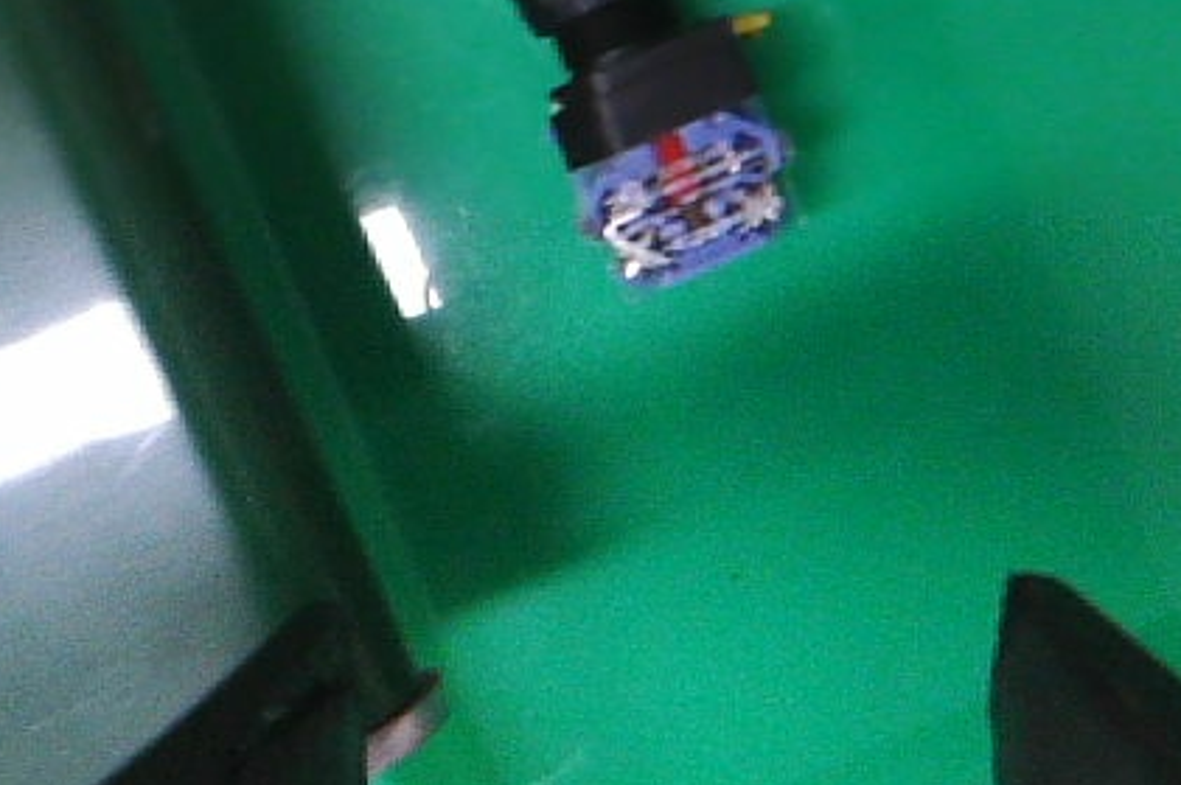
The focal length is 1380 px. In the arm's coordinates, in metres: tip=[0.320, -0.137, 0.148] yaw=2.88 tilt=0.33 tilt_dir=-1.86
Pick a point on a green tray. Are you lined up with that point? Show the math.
Green tray: pixel (1168, 71)
Spot straight below the gripper: (685, 472)
Gap right in the image ≈ 0.091 m
Gap up in the image ≈ 0.072 m
Image right, in the arm's axes = (cos(yaw), sin(yaw)) = (cos(2.88), sin(2.88)) = (-0.966, 0.259)
Image up, in the arm's axes = (-sin(yaw), cos(yaw)) = (-0.259, -0.966)
Move = gap right · image right + gap up · image up = 0.091 · (-0.966, 0.259) + 0.072 · (-0.259, -0.966) = (-0.107, -0.046) m
Goal = tip + move = (0.320, -0.137) + (-0.107, -0.046) = (0.213, -0.183) m
Distance to move = √((-0.107)² + (-0.046)²) = 0.116 m
Lined up (within 0.02 m)? 0.116 ≥ 0.02, so no
